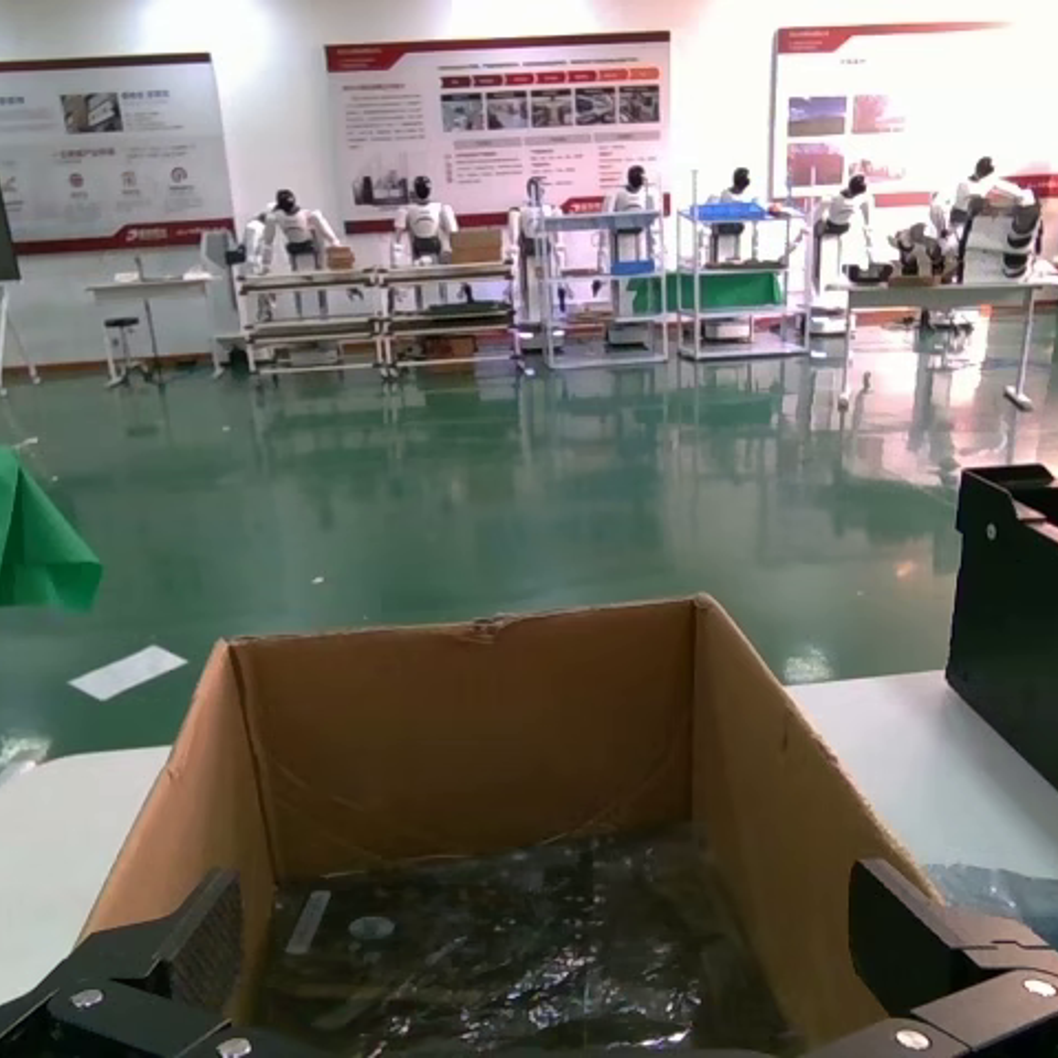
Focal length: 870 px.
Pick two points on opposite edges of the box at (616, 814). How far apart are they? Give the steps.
Actual span: about 24.6 cm
Opposite edges: (149, 797), (882, 825)
Apparent span = sqrt((882 - 149)^2 + (825 - 797)^2) = 734 px
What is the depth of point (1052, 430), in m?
4.261
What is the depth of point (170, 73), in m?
6.228
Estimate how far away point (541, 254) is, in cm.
645.1
